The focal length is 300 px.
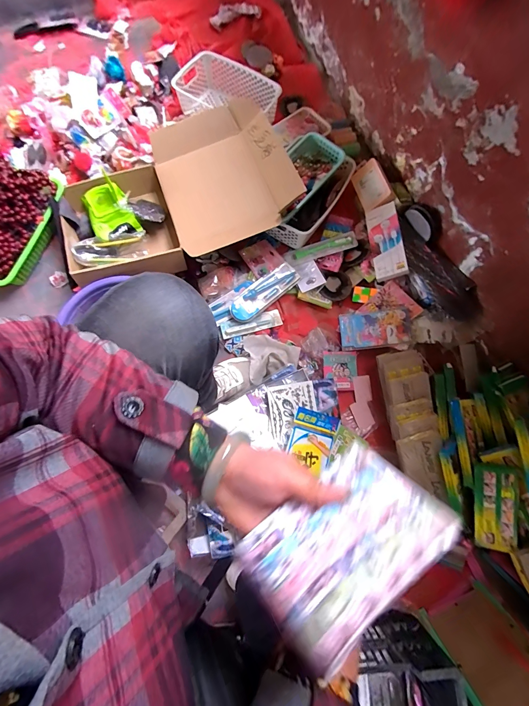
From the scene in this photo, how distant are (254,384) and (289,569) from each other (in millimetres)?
523

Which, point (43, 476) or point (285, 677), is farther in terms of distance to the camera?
point (285, 677)

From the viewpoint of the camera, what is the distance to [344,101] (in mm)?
992

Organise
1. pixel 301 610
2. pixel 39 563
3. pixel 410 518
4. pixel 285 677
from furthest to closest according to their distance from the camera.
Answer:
pixel 285 677 → pixel 410 518 → pixel 301 610 → pixel 39 563

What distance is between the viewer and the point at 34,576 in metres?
0.171

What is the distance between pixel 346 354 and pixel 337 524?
586 mm

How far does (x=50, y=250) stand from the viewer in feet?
2.856

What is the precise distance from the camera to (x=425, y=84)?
685 millimetres

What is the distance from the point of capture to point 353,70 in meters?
0.895

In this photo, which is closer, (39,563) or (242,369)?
(39,563)

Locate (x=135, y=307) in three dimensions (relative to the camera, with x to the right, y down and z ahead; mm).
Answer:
(-139, -50, 330)

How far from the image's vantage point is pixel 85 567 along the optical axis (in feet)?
0.648

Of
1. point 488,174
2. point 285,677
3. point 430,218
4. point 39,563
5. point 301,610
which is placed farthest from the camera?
point 430,218

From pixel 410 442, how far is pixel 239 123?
0.935 meters

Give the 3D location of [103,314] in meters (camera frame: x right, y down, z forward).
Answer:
(-0.177, -0.042, 0.335)

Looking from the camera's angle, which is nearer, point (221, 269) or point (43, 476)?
point (43, 476)

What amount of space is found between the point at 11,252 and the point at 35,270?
0.353ft

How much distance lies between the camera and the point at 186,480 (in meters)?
0.278

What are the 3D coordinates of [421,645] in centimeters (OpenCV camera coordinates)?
(29.0, 54.1, 56.4)

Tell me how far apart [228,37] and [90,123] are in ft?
2.116

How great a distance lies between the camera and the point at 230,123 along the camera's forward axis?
0.842m

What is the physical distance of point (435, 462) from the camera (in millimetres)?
668

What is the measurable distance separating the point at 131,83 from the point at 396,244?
3.192 ft
